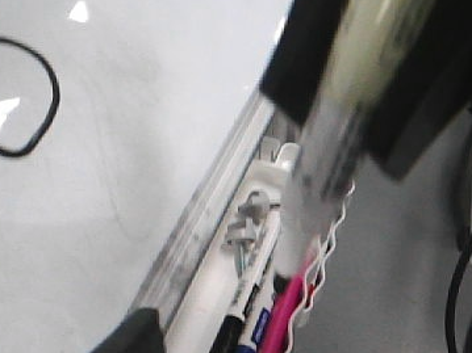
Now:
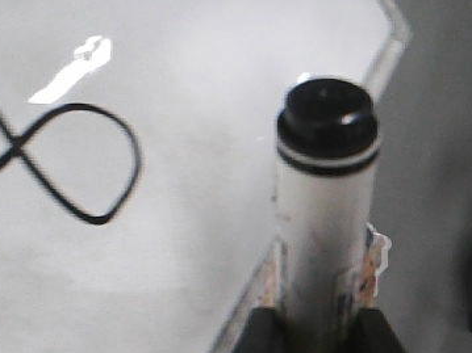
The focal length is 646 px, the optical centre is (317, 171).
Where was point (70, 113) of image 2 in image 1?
out of view
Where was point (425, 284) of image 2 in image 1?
[411, 208]
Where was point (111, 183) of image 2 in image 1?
[27, 115]
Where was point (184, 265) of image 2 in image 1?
[116, 195]
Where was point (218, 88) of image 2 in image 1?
[142, 15]
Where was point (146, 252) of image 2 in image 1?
[72, 184]
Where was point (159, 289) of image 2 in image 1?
[90, 219]
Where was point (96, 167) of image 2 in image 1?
[8, 101]
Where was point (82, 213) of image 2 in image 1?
out of view
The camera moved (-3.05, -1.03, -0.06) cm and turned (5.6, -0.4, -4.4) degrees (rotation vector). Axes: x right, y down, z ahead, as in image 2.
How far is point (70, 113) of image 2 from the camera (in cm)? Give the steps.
In image 1: out of view, so can't triangulate
Estimated depth ≈ 26.4 cm
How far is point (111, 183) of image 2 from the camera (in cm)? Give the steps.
In image 1: (27, 115)
Lens distortion: small
Without the rotation = (27, 115) rotated by (-5.6, 0.4, 4.4) degrees = (37, 157)
Disparity in x = 37 - 111 = -74 px
Pixels from centre = 37 - 317 = -280 px
Depth = (focal length * move right - pixels from centre * move ahead) / disparity = (646 * (-3.05) - (-280) * (-0.06)) / (-74) = (-1970.3 - 16.8) / (-74) = -1987.1 / (-74) = 26.9 cm
